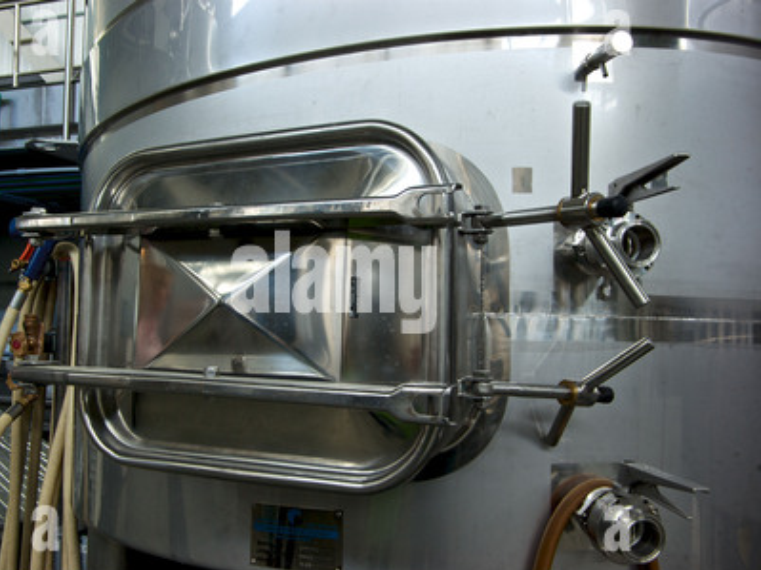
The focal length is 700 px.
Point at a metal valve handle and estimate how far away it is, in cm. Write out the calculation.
Position in the image: (594, 386)
Endpoints: (546, 437), (647, 338)
Apparent size = √((647 - 546)² + (437 - 338)²) = 141 px
Actual size ≈ 17.2 cm
Distance = focal length × actual size / apparent size = 700 × 17.2 / 141 = 85.4 cm
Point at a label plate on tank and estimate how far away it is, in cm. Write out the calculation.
Position in the image: (296, 538)
Endpoints: (250, 532), (342, 544)
Apparent size = √((342 - 250)² + (544 - 532)²) = 93 px
Actual size ≈ 12.5 cm
Distance = focal length × actual size / apparent size = 700 × 12.5 / 93 = 94.1 cm
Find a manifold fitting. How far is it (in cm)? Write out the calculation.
Position in the image: (622, 527)
Endpoints: (584, 500), (660, 549)
Apparent size = √((660 - 584)² + (549 - 500)²) = 90 px
Actual size ≈ 11.1 cm
Distance = focal length × actual size / apparent size = 700 × 11.1 / 90 = 86.3 cm
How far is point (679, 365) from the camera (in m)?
0.919
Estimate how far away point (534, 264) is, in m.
0.912
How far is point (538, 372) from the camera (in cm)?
90.9
